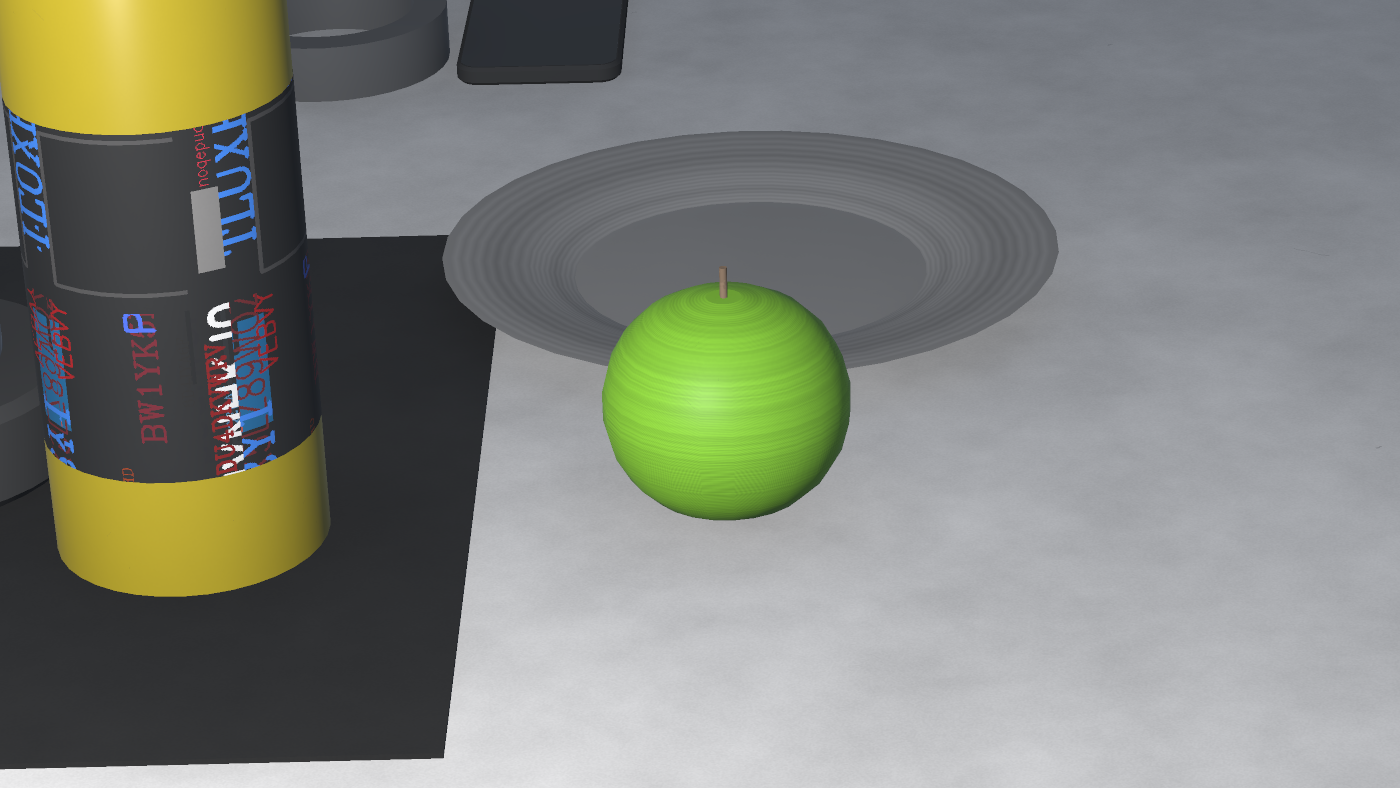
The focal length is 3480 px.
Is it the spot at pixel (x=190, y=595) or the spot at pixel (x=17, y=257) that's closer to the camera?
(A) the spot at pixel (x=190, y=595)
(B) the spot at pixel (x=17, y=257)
A

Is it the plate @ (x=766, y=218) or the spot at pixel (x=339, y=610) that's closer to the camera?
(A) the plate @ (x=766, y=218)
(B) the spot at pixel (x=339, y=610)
B

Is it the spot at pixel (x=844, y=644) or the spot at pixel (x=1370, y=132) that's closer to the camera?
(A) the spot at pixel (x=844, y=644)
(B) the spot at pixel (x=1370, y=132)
A

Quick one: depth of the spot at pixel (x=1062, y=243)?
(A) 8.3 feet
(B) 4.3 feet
B

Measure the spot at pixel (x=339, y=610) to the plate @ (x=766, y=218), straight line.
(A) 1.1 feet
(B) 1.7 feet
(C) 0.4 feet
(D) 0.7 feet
A

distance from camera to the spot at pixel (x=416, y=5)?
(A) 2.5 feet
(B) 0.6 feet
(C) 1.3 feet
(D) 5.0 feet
D

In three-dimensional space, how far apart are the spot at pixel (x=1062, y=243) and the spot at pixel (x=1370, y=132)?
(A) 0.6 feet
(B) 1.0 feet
A

